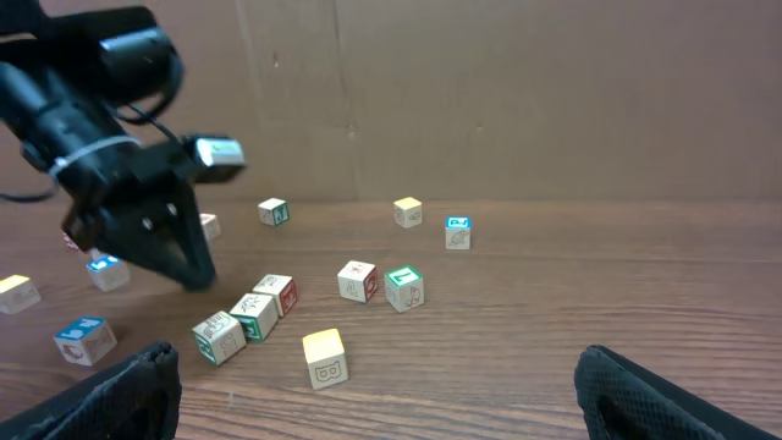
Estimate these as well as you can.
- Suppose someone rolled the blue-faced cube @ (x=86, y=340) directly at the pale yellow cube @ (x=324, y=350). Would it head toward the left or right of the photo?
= right
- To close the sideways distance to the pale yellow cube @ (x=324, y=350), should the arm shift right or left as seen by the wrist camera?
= left
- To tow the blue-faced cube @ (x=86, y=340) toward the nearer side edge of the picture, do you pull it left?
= yes
